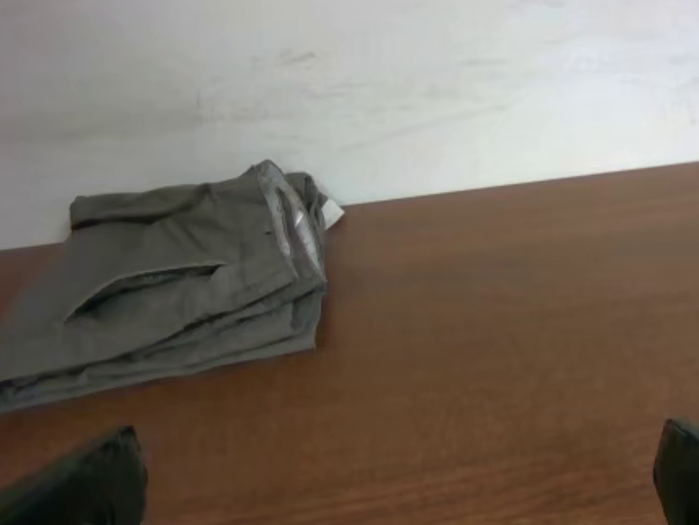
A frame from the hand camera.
| the spot at pixel (256, 170) compared to the spot at pixel (629, 413), nearer | the spot at pixel (629, 413) |
| further back: the spot at pixel (478, 457) or the pale wall at (403, 67) | the pale wall at (403, 67) |
| range to the spot at pixel (571, 481) | 27 cm |
| depth to the spot at pixel (553, 217) | 53 cm |
| depth to the spot at pixel (80, 87) | 56 cm |
| range to the spot at pixel (574, 237) | 49 cm |
| measured distance the pale wall at (403, 67) to the spot at pixel (256, 170) | 19 cm |
